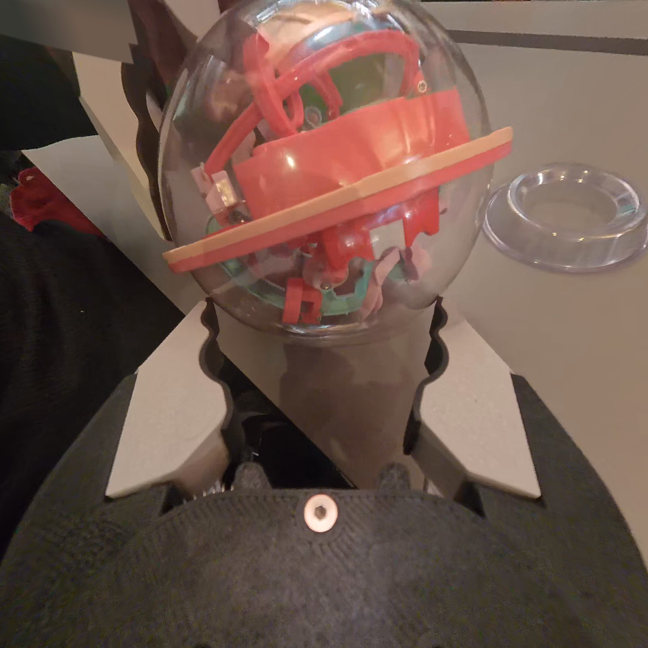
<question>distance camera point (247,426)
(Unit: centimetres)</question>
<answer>18 cm</answer>
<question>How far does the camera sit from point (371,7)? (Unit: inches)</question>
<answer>3 in</answer>
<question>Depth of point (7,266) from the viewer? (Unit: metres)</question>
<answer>0.17 m</answer>
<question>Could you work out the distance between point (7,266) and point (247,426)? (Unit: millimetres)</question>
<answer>180 mm</answer>
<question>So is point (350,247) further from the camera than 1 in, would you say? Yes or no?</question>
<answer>yes</answer>
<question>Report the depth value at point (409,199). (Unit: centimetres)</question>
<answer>8 cm</answer>
